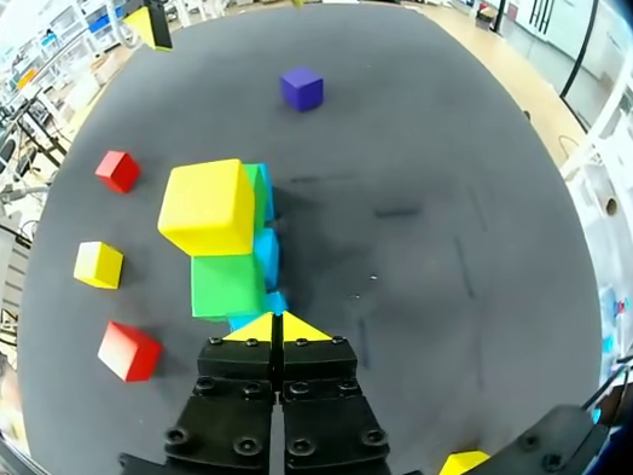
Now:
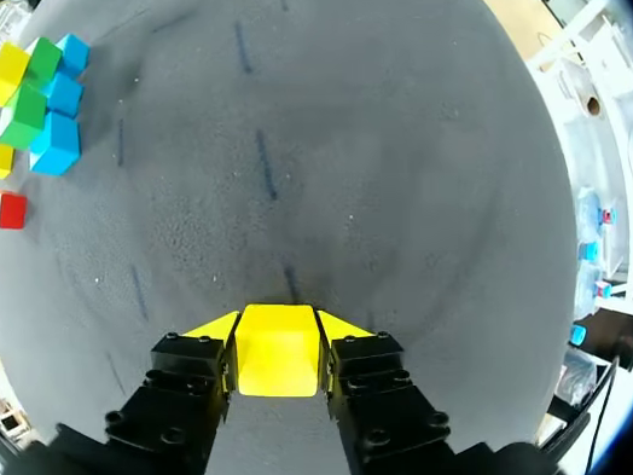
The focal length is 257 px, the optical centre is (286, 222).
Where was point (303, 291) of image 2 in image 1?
[484, 439]
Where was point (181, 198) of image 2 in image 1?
[427, 399]
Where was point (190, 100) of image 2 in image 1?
[435, 318]
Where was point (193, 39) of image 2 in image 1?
[426, 247]
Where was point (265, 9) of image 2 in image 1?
[474, 226]
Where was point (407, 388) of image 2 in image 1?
on the gripper
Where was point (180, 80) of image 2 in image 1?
[424, 294]
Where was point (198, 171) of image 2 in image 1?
[442, 378]
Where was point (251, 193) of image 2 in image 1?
[472, 390]
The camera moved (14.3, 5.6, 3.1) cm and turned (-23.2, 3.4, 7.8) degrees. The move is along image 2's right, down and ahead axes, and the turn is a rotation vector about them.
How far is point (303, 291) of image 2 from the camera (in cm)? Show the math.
Match in image 1: (484, 439)
Lens distortion: too large to triangulate
Depth ≈ 11.2 cm
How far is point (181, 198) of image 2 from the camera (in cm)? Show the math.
Match in image 1: (427, 399)
Lens distortion: too large to triangulate
Depth ≈ 11.9 cm
